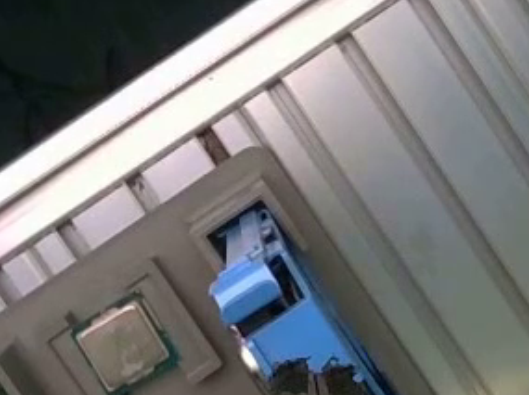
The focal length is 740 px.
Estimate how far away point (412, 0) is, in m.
0.351
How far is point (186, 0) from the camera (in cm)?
116.0
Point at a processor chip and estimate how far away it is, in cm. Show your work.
Pixel: (123, 345)
Endpoints: (89, 366), (155, 327)
Span in pixels = sqrt((155 - 89)^2 + (366 - 327)^2) = 77 px
True span: about 3.5 cm
Distance = focal length * true span / span in pixels = 740 * 3.5 / 77 = 33.6 cm
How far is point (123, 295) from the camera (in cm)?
33.4
